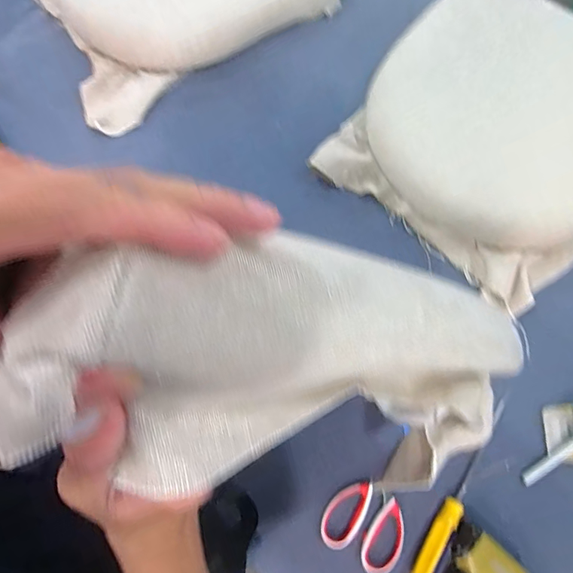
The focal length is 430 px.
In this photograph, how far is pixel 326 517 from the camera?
0.58 m

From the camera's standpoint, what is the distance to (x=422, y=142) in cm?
68.9

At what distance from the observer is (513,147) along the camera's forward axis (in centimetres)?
63.8

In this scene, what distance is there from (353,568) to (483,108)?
2.262 feet

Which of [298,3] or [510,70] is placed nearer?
[510,70]

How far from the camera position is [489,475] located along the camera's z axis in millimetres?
592

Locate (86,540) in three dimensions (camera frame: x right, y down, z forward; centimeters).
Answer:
(-17.7, 22.6, 37.0)

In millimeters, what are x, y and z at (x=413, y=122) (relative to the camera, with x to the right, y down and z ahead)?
(200, -256, 697)

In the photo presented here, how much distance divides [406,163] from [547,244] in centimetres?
25.0

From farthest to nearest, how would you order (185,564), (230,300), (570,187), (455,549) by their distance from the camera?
(570,187), (455,549), (185,564), (230,300)

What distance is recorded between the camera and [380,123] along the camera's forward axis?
2.370 ft

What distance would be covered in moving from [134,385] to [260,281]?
0.05m

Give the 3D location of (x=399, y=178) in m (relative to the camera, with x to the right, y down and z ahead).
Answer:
(0.182, -0.171, 0.708)

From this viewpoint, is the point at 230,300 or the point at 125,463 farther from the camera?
the point at 125,463

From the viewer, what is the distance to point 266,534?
58.6 centimetres

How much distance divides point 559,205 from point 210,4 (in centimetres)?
70.9

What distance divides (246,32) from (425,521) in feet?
2.94

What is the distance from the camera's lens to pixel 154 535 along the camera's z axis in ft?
0.72

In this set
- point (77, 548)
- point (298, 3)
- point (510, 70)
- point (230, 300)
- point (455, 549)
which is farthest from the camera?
point (298, 3)

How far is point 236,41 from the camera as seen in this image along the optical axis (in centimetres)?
87.2

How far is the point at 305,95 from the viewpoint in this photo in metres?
0.79

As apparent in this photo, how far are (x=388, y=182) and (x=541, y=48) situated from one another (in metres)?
0.30

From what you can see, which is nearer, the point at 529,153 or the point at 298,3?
the point at 529,153
